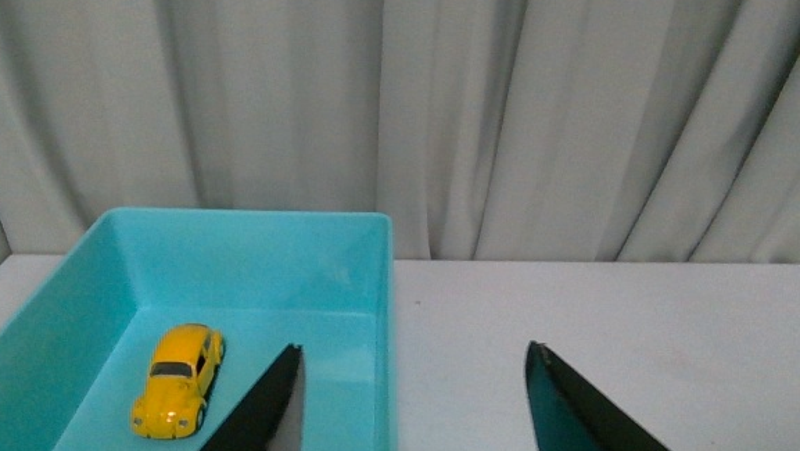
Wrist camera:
1. What is the full left/right, up/down, forward/back move of the jaws toward the toy?
(a) 13.5cm to the right, 21.8cm down, 21.0cm forward
(b) 13.5cm to the right, 21.8cm up, 21.0cm forward
(c) 13.5cm to the left, 21.8cm down, 21.0cm forward
(d) 13.5cm to the left, 21.8cm up, 21.0cm forward
(c)
